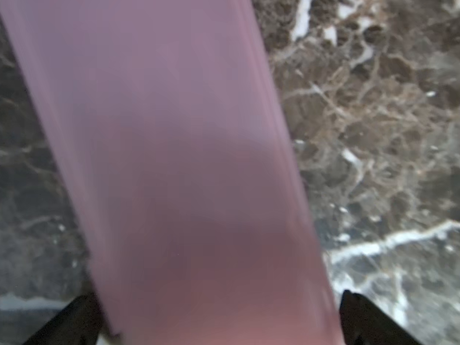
Lining up the fingers on the outer pink case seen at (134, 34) means moving them 1.2 in left and 3.4 in up.
The approach-axis offset between the TCP and the outer pink case is 1.6 in.
